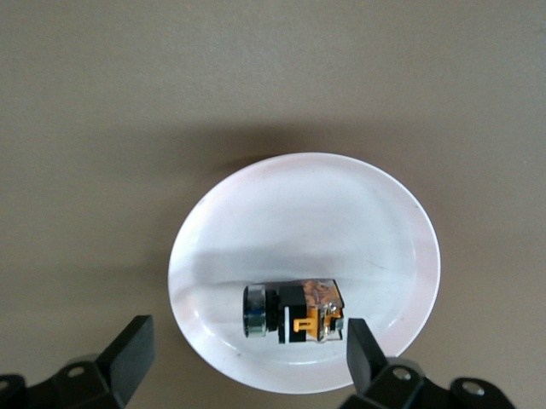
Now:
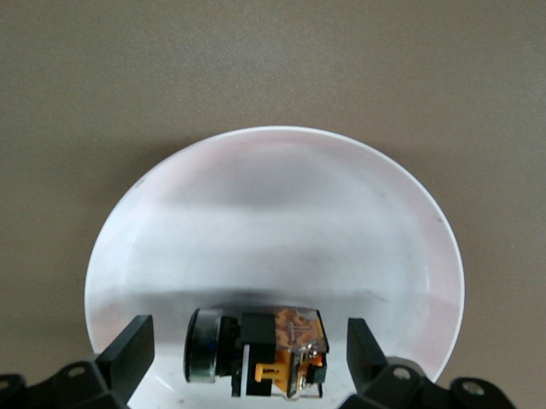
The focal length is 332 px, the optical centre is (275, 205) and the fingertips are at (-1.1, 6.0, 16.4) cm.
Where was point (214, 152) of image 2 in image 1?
[249, 174]
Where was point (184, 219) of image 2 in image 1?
[231, 222]
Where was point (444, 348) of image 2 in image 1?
[429, 301]
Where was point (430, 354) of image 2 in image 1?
[419, 304]
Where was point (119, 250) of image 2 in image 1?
[187, 249]
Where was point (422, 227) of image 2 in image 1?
[407, 212]
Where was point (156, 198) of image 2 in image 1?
[211, 210]
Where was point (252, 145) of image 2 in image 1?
[277, 165]
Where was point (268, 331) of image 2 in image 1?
[300, 296]
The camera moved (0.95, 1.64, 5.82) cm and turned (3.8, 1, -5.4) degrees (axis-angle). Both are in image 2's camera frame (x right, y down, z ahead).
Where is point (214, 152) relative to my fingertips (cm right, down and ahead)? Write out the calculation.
Match in image 1: (249, 174)
Lens distortion: small
With the camera's turn undone = (249, 174) rotated by (-3.8, -1, 5.4) degrees = (245, 193)
Shift in y = 193 - 152 = 41 px
Pixels from centre = 193 - 205 = -12 px
Depth = (focal length * move down - pixels from centre * move ahead) / shift = (332 * 1.64 - (-12) * 5.82) / 41 = (544.48 - (-69.84)) / 41 = 614.32 / 41 = 15.0 cm
Right of the camera = (x - centre x) * depth / focal length = (214 - 275) * 15.0 / 332 = -2.8 cm
Down from the camera = (y - centre y) * depth / focal length = (152 - 205) * 15.0 / 332 = -2.4 cm
Offset = (right, down, depth) - fingertips = (-2.8, -2.4, 15.0) - (-1.1, 6.0, 16.4) = (-1.7, -8.4, -1.4) cm
Between the fingers? no
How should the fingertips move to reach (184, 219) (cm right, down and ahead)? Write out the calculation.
Match in image 1: (231, 222)
Lens distortion: small
With the camera's turn undone = (231, 222) rotated by (-3.8, -1, 5.4) degrees = (222, 240)
Shift in x = 222 - 184 = 38 px
Pixels from centre = 222 - 275 = -53 px
Depth = (focal length * move right - pixels from centre * move ahead) / shift = (332 * 0.95 - (-53) * 5.82) / 38 = (315.4 - (-308.46)) / 38 = 623.86 / 38 = 16.4 cm
Right of the camera = (x - centre x) * depth / focal length = (184 - 275) * 16.4 / 332 = -4.5 cm
Down from the camera = (y - centre y) * depth / focal length = (219 - 205) * 16.4 / 332 = 0.7 cm
Offset = (right, down, depth) - fingertips = (-4.5, 0.7, 16.4) - (-1.1, 6.0, 16.4) = (-3.4, -5.3, 0.0) cm
Between the fingers? no
